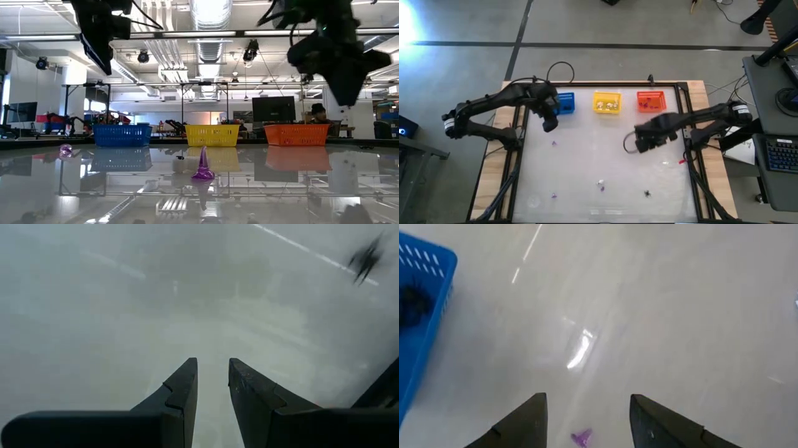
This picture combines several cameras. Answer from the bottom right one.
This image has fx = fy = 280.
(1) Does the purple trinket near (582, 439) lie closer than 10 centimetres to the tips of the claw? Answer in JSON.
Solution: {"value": false}
